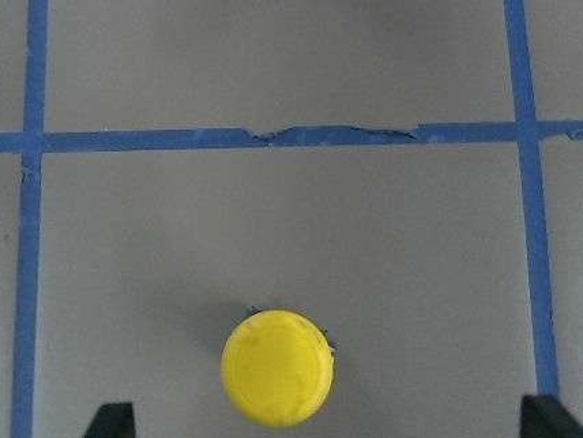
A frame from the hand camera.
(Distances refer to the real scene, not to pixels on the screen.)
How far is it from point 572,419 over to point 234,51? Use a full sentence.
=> The vector from point 572,419 to point 234,51 has a length of 22.9 centimetres.
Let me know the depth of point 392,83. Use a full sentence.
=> Relative to the camera, point 392,83 sits at a depth of 30.5 centimetres.
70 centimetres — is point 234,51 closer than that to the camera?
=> yep
